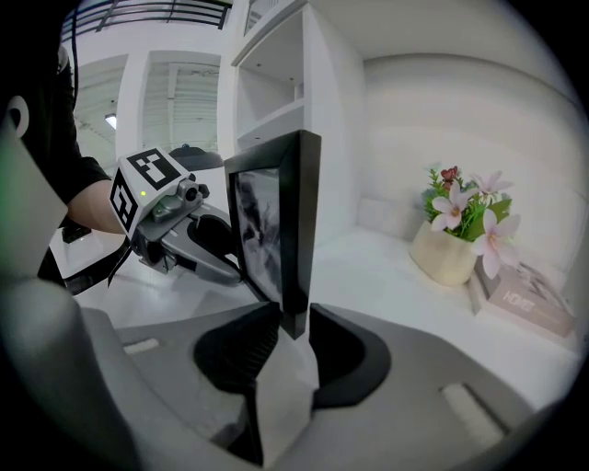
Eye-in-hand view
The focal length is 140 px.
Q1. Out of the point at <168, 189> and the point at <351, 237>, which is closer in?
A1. The point at <168, 189>.

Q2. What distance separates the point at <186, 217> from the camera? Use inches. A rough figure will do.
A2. 6 in.

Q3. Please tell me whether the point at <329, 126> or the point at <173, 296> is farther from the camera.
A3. The point at <329, 126>.

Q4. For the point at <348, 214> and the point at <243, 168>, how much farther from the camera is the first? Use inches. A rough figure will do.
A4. 9 in.

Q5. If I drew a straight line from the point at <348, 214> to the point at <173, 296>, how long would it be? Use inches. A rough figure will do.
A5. 15 in.

